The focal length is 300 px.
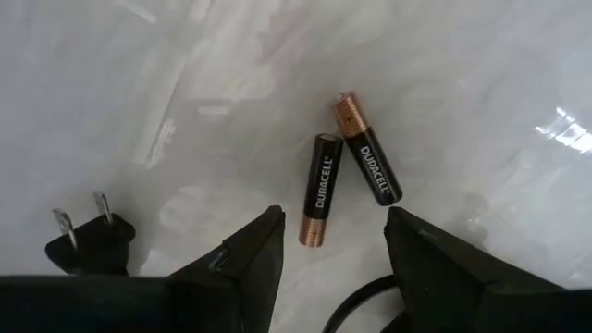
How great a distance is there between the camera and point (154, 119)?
0.376 ft

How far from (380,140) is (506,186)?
60 mm

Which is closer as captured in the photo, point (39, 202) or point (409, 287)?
point (409, 287)

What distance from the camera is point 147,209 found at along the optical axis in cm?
13.0

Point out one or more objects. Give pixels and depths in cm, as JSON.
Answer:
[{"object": "black two-pronged plug", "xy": [88, 238], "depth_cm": 12.4}]

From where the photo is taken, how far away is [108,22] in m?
0.102

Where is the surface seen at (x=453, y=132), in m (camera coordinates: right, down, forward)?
(0.061, -0.015, 0.117)

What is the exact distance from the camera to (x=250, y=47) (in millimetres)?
106

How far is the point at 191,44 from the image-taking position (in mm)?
105

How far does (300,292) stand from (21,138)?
0.446 ft

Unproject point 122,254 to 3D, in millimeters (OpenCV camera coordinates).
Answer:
(-78, 38, 131)

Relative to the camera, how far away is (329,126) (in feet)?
0.381

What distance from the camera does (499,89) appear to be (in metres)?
0.111

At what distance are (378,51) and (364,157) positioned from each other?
3.9 centimetres

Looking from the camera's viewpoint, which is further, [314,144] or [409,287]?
[314,144]

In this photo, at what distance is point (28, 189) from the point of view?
0.127 meters

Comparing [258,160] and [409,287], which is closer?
[409,287]

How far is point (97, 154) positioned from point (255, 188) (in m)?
0.065
